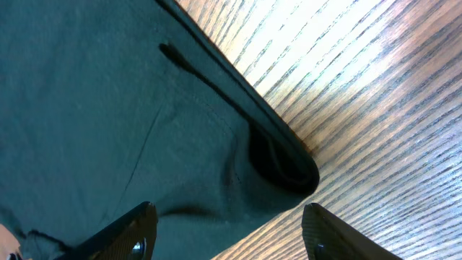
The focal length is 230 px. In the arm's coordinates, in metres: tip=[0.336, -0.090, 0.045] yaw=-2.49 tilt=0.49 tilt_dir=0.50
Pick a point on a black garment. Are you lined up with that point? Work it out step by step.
Black garment: at (138, 123)
Spot straight below the gripper: (271, 159)
Gap right in the image ~ -0.114 m
Gap up in the image ~ 0.004 m
Image right, in the arm's axes = (cos(yaw), sin(yaw)) = (cos(-2.49), sin(-2.49)) = (-0.795, -0.606)
Image up, in the arm's axes = (-sin(yaw), cos(yaw)) = (0.606, -0.795)
Move = gap right * image right + gap up * image up = -0.114 * (-0.795, -0.606) + 0.004 * (0.606, -0.795) = (0.093, 0.066) m
Goal = tip + move = (0.336, -0.090) + (0.093, 0.066) = (0.429, -0.024) m
Distance to move = sqrt(0.093**2 + 0.066**2) = 0.114 m
Lined up (within 0.02 m)? 0.114 >= 0.02, so no
